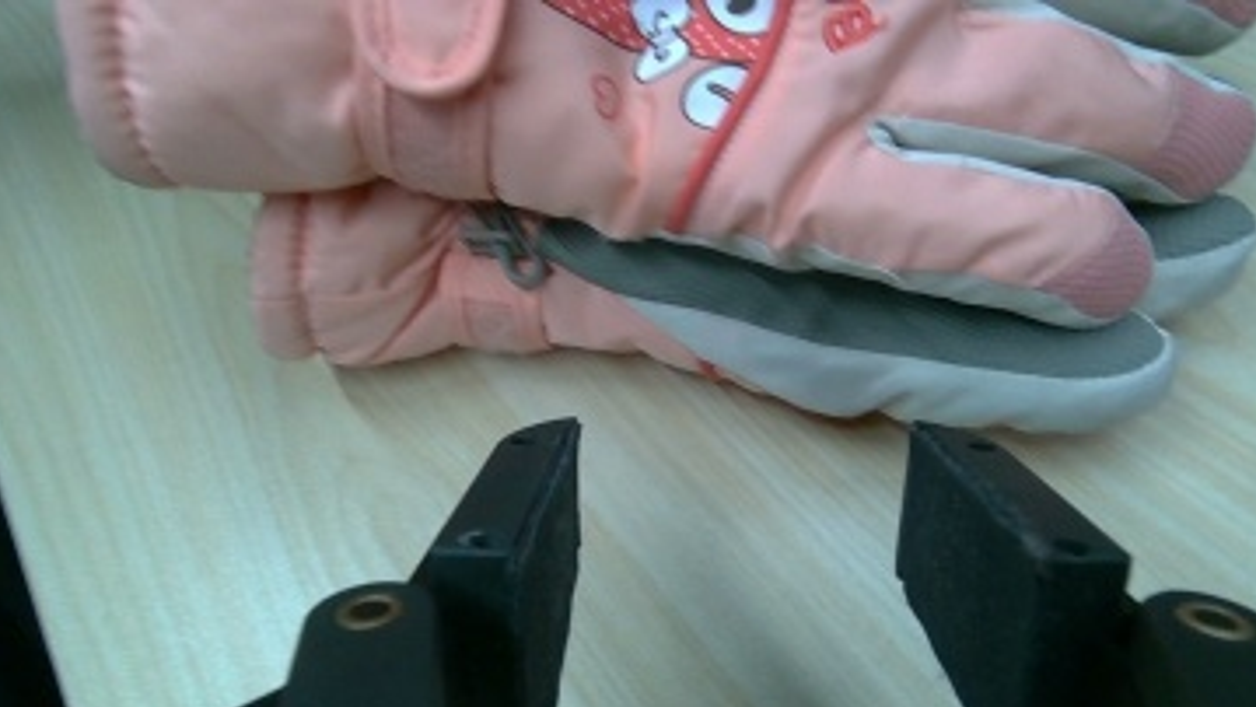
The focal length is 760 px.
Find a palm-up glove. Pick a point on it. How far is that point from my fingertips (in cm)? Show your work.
Where the fingertips would meet: at (727, 464), depth ≈ 11.2 cm
Palm-up glove: at (897, 201), depth ≈ 12.1 cm
Ahead = object depth - fingertip depth = 12.1 - 11.2 = 0.9 cm
Right of the fingertips ≈ 2.8 cm
Down from the fingertips ≈ -4.1 cm
Straight-line distance = √(ahead² + right² + down²) = √(0.9² + 2.8² + (-4.1)²) = 5.0 cm
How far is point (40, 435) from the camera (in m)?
0.18
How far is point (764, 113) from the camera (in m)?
0.12
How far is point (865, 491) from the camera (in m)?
0.15
